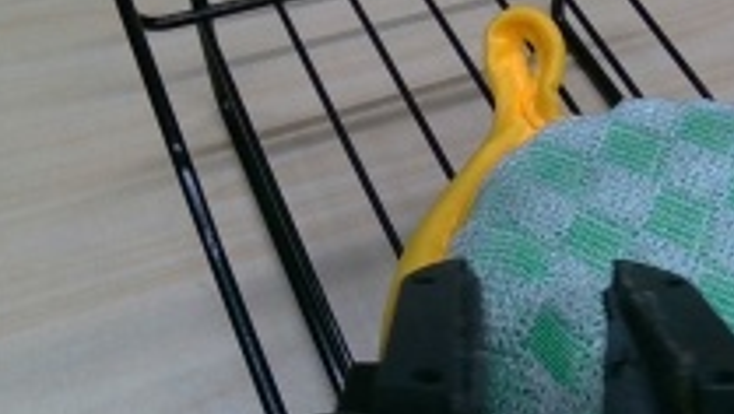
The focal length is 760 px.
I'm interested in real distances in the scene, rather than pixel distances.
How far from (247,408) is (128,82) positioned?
4.03 inches

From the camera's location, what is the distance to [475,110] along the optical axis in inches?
8.65

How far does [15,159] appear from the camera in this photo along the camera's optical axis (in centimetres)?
20.8

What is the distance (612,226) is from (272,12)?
15.2 centimetres

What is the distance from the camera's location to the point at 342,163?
20.8cm

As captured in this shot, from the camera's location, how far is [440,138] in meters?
0.214

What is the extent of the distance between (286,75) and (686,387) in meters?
0.174

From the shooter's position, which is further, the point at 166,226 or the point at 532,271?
the point at 166,226

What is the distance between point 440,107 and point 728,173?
4.11 inches

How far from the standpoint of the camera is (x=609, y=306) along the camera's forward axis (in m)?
0.092

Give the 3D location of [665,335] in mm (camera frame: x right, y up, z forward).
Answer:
(32, -13, 77)

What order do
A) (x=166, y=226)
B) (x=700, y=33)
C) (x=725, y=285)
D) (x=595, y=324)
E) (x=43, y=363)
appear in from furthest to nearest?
(x=700, y=33), (x=166, y=226), (x=43, y=363), (x=725, y=285), (x=595, y=324)

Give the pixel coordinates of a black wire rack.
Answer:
(265, 187)

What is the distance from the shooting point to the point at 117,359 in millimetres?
176

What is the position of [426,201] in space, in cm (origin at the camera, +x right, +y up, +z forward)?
(1.6, 0.1, 20.1)

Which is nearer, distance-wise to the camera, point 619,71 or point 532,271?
point 532,271

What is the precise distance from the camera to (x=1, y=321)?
0.596 feet

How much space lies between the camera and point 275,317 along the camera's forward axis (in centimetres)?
18.2
